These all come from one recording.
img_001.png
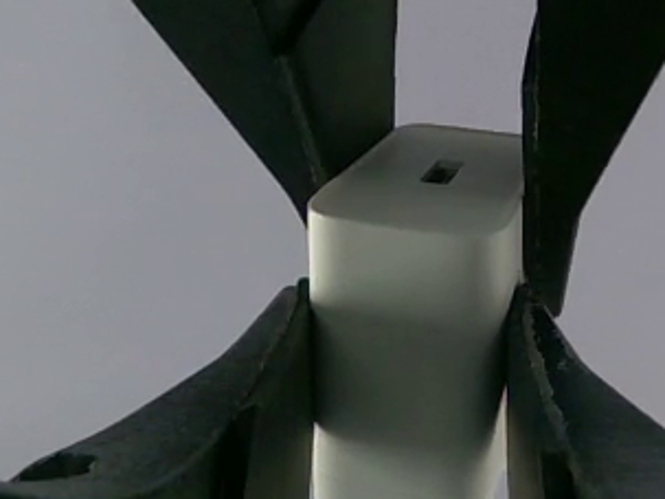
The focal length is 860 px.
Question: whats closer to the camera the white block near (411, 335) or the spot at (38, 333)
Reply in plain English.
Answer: That's the white block near (411, 335).

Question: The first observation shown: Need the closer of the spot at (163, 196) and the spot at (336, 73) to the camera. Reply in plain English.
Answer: The spot at (336, 73) is nearer.

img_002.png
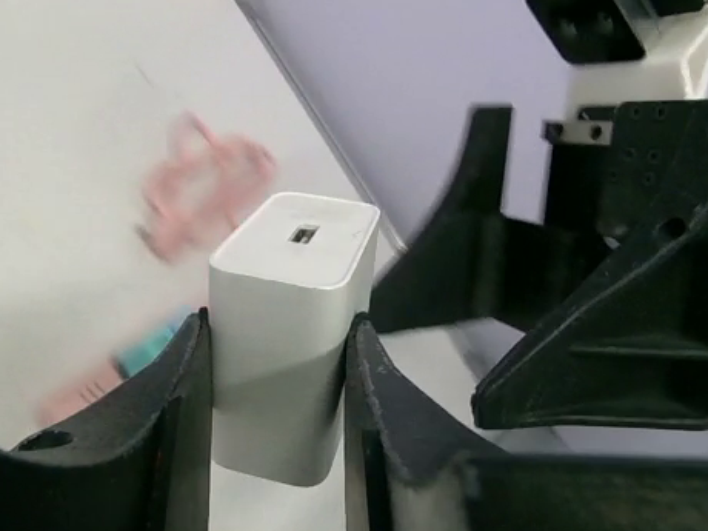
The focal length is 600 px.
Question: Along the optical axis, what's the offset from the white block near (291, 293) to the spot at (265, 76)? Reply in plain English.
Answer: It's 67.6 centimeters farther away.

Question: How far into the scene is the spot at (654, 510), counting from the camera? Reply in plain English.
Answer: I'd estimate 3.2 centimeters.

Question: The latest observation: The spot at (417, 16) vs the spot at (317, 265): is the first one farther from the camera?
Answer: Yep.

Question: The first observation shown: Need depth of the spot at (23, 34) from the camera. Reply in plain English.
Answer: Approximately 64.2 centimeters.

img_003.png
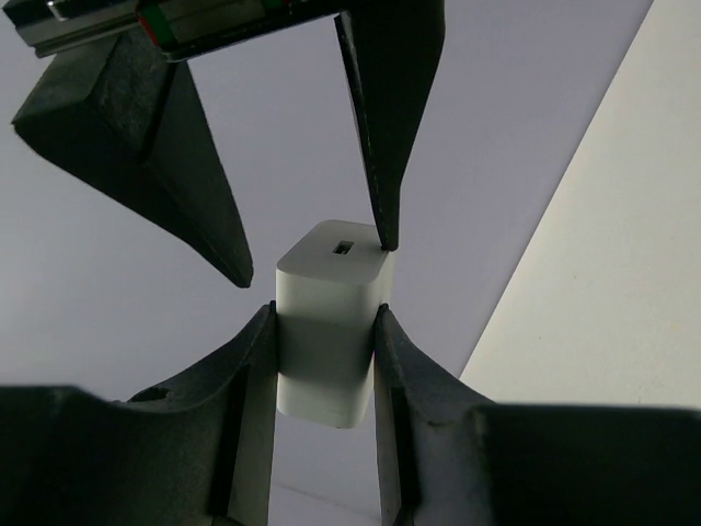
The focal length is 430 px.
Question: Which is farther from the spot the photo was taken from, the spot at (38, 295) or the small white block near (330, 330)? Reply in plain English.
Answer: That would be the spot at (38, 295).

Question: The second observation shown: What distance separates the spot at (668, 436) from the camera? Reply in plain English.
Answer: Roughly 74.5 centimeters.

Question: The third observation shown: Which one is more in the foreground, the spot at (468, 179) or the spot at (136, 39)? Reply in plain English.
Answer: I'd say the spot at (136, 39).

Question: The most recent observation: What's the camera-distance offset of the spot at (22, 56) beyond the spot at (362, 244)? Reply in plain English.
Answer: by 41.8 centimeters

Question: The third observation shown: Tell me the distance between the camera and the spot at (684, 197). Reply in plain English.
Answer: About 34.9 centimeters from the camera.

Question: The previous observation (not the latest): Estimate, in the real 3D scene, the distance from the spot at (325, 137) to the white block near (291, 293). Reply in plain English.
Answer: Approximately 73.6 centimeters.

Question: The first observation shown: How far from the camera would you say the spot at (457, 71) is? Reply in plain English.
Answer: The depth is 58.0 centimeters.

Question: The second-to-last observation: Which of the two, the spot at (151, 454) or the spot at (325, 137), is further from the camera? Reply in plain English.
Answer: The spot at (325, 137), it's more distant.

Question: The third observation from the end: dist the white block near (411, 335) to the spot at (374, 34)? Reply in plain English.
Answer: 6.0 centimeters or so.

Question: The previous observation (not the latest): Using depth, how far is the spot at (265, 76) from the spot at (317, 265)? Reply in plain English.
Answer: Just about 72.5 centimeters.

